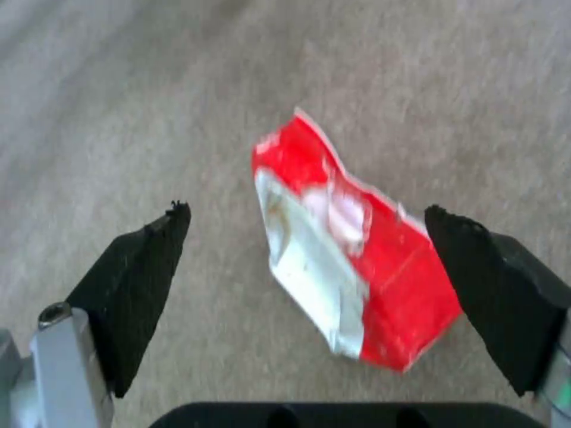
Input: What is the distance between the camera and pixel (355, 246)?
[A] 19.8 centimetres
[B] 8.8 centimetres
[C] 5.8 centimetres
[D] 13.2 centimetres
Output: [A] 19.8 centimetres
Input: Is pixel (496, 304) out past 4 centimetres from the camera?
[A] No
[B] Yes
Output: [B] Yes
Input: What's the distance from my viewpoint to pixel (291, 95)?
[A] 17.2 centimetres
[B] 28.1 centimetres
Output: [B] 28.1 centimetres
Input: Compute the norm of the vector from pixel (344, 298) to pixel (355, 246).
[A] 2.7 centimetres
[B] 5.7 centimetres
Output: [A] 2.7 centimetres
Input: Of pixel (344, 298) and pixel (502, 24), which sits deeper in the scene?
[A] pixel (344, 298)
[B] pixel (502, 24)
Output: [B] pixel (502, 24)
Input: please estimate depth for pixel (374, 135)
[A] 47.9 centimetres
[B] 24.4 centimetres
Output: [B] 24.4 centimetres
